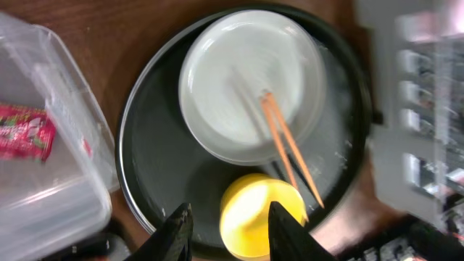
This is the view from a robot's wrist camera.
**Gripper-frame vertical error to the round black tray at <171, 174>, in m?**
Down by 0.115 meters.

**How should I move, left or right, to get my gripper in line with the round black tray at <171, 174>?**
Left.

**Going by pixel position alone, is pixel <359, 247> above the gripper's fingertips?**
No.

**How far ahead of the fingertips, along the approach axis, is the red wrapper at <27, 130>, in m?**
Approximately 0.143 meters.

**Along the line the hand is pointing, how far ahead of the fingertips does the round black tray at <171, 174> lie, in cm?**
Approximately 18.2 centimeters.

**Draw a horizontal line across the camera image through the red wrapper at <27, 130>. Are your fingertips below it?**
Yes.

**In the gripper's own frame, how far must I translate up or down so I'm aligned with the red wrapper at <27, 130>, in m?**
Down by 0.033 meters.

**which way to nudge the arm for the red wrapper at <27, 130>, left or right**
Left.

